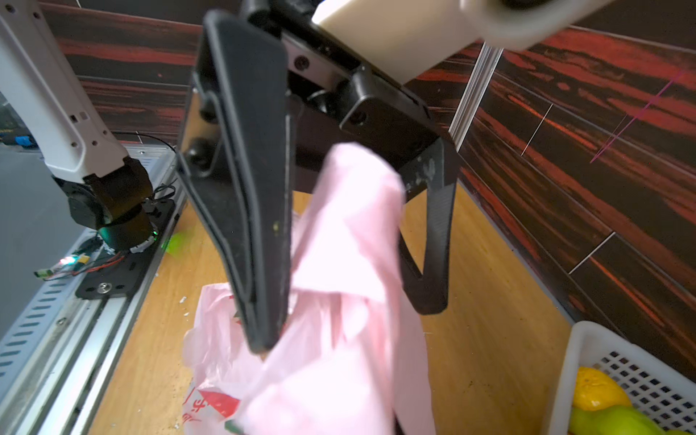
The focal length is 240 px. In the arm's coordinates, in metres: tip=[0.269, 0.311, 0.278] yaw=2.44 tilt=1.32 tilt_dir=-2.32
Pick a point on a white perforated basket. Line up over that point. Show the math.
White perforated basket: pixel (605, 352)
Where the gripper would land: below the image
Offset right in the image ≈ 0.365 m
Offset up in the image ≈ 0.086 m
Image right, in the arm's axes = (cos(yaw), sin(yaw)) = (cos(2.44), sin(2.44)) = (-0.764, 0.645)
Image up, in the arm's axes = (-sin(yaw), cos(yaw)) = (-0.645, -0.764)
Move = offset right × image right + offset up × image up = 0.365 × (-0.764, 0.645) + 0.086 × (-0.645, -0.764) = (-0.334, 0.170) m
Target = tip + move = (0.269, 0.311) + (-0.334, 0.170) = (-0.065, 0.481) m
Length of the move = √((-0.334)² + 0.170²) = 0.375 m
Lined up already (within 0.02 m)? 0.375 ≥ 0.02, so no
